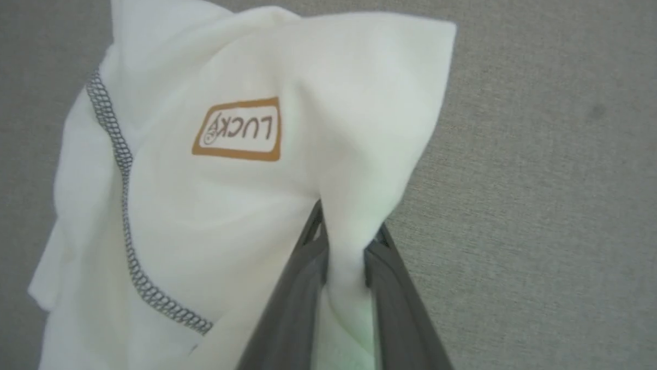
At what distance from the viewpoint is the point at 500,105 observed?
0.136 metres

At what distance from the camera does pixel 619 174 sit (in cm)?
13.3

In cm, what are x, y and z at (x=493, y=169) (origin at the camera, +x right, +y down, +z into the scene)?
(8.3, -0.8, 13.3)

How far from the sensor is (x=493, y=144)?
0.134 metres

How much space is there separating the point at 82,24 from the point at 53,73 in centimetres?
3.3

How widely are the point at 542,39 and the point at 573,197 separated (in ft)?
0.290

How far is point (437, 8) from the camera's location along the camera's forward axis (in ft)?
0.473

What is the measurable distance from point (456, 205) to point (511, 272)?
0.042 metres

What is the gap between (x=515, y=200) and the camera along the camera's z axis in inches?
5.16

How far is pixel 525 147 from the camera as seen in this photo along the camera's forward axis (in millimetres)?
134

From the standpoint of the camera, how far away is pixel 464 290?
0.128 m

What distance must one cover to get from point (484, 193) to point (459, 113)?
0.140 ft

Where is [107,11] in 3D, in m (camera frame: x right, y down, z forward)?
(-0.131, -0.103, 0.152)

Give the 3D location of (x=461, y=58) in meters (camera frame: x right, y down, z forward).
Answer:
(0.071, -0.068, 0.139)

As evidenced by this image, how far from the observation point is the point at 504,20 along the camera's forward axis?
0.466ft

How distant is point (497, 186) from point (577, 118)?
6.0 cm

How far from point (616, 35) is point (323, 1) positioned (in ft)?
0.569

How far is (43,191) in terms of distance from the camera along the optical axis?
0.467 ft
